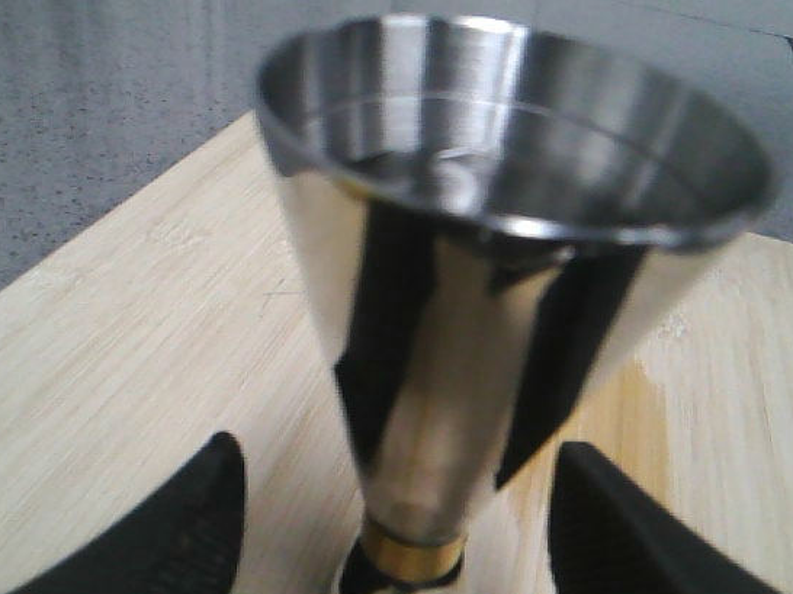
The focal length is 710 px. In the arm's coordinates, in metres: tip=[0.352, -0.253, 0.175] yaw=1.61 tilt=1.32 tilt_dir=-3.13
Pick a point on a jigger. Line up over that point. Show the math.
Jigger: at (507, 193)
Spot straight below the gripper: (392, 531)
Gap right in the picture ≈ 0.009 m
Gap up in the picture ≈ 0.013 m
Picture right, in the arm's axes = (cos(yaw), sin(yaw)) = (cos(1.61), sin(1.61)) = (-0.039, 0.999)
Picture up, in the arm's axes = (-sin(yaw), cos(yaw)) = (-0.999, -0.039)
Move = gap right × picture right + gap up × picture up = 0.009 × (-0.039, 0.999) + 0.013 × (-0.999, -0.039) = (-0.013, 0.008) m
New position = tip + move = (0.352, -0.253) + (-0.013, 0.008) = (0.339, -0.245) m
Distance to move = √((-0.013)² + 0.008²) = 0.015 m
Lined up before the move (within 0.02 m)? 0.015 < 0.02, so yes
